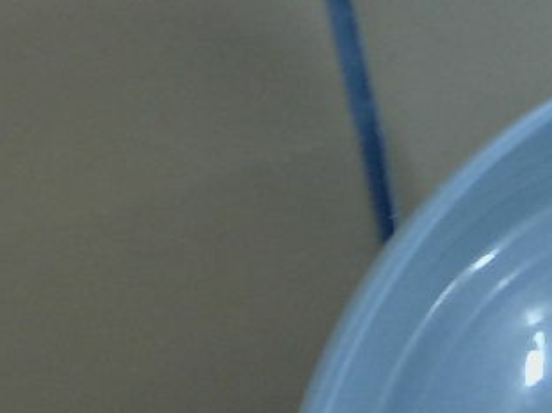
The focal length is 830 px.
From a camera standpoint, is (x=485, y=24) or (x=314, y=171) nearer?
(x=314, y=171)

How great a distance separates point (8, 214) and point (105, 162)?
3.3 cm

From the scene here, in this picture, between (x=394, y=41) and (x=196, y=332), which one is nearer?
(x=196, y=332)

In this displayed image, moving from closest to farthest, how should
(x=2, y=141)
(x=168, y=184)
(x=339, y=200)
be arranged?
(x=2, y=141)
(x=168, y=184)
(x=339, y=200)

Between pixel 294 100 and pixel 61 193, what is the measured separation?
0.267ft

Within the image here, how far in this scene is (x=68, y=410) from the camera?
247mm

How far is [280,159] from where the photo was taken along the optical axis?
0.886ft

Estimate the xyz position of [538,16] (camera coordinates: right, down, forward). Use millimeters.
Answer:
(96, -70, 308)

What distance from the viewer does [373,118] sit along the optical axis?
0.282 meters

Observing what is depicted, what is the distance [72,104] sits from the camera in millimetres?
243

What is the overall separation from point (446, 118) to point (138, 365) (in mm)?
135

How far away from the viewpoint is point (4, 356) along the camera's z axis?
0.239 metres

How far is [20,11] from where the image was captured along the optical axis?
0.771 ft

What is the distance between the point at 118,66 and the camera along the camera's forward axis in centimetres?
24.7

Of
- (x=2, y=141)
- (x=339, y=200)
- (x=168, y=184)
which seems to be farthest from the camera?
(x=339, y=200)

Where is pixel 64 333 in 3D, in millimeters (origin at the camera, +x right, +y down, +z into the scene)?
(-63, 38, 245)

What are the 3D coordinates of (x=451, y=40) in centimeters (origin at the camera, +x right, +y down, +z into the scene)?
(6.1, -5.9, 29.3)

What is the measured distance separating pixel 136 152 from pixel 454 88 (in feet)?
0.383

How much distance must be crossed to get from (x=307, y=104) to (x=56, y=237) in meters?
0.092

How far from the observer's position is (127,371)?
9.97 inches

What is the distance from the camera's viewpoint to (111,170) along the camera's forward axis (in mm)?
248

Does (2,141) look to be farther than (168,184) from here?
No

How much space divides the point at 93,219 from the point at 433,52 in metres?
0.131
